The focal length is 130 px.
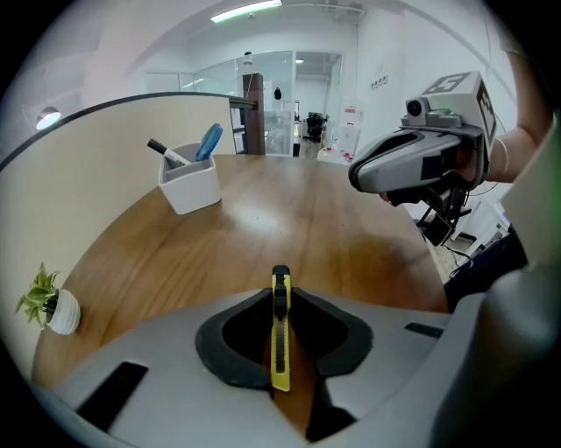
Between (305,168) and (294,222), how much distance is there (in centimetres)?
22.0

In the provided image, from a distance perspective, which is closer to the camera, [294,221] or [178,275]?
[178,275]

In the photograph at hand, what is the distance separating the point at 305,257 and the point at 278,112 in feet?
10.996

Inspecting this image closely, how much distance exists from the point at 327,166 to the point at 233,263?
1.169ft

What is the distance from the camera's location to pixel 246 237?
159mm

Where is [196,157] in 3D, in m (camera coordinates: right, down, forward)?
(-0.158, -0.124, 0.207)

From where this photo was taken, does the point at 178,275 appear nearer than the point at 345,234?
Yes

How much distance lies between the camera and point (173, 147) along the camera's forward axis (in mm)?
323

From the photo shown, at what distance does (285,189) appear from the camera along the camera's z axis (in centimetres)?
24.7

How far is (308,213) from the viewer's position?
0.194 m

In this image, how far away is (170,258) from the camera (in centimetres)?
13.0

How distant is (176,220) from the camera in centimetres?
18.0

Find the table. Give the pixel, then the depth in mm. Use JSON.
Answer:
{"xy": [288, 210], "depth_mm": 199}

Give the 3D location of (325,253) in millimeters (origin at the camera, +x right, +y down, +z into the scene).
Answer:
(49, 34, 142)

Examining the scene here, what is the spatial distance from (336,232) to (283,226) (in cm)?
7.0

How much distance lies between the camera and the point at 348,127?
1498 mm

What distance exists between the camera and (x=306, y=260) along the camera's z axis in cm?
13.6

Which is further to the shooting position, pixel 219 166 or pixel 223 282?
pixel 219 166
